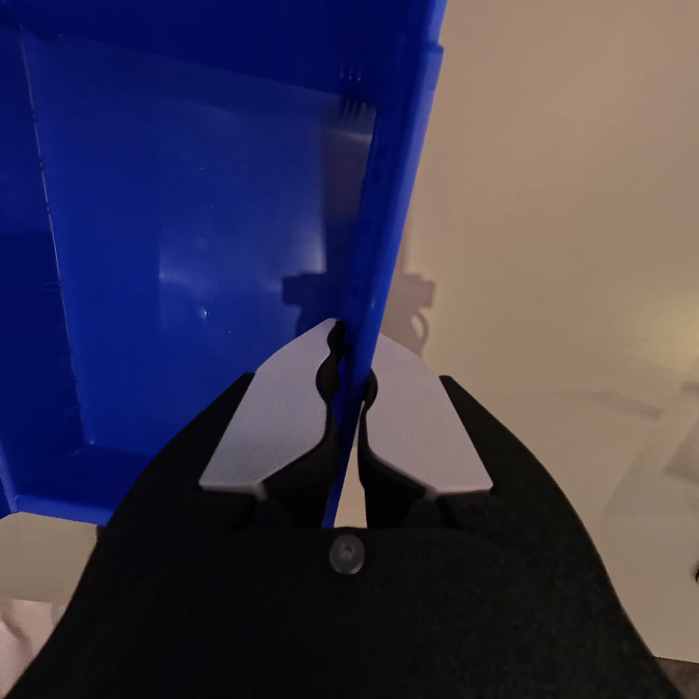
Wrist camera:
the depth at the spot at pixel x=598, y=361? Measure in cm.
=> 19.8
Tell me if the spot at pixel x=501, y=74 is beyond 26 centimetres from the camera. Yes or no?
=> no
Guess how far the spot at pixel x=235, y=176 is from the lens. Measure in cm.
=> 16.4
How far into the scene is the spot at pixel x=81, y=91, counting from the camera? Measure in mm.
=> 153
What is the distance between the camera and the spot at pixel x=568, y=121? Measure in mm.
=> 154
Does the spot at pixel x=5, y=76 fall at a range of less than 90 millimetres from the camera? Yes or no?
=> no
